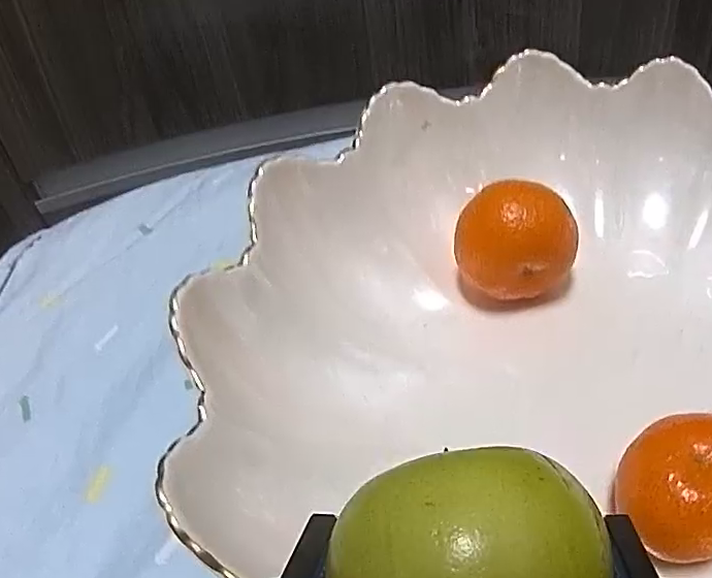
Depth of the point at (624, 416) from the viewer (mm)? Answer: 209 mm
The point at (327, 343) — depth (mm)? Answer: 226 mm
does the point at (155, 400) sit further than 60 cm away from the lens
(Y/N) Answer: N
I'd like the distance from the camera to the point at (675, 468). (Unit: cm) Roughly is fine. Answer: 15 cm
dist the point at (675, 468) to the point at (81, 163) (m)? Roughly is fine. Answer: 0.50 m
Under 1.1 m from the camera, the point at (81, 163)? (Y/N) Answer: Y
